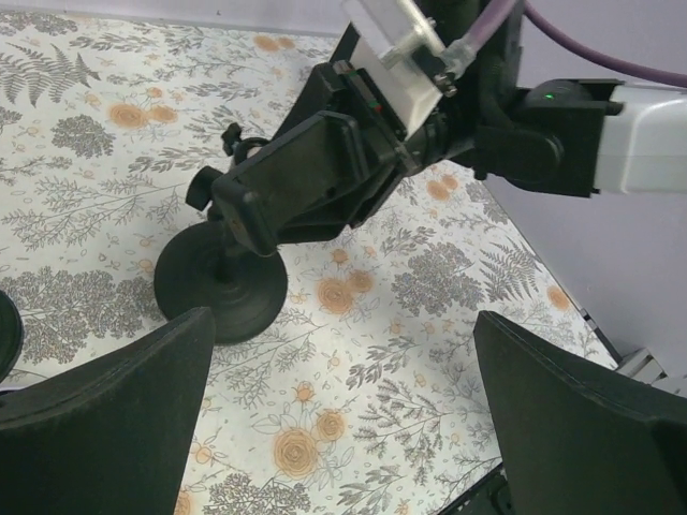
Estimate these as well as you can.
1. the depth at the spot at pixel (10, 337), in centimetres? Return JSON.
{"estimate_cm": 34.9}
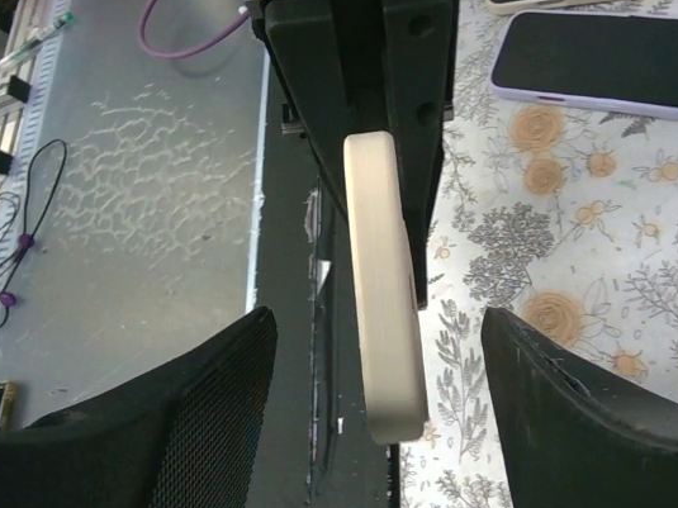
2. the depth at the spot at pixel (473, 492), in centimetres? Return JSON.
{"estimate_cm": 34.4}
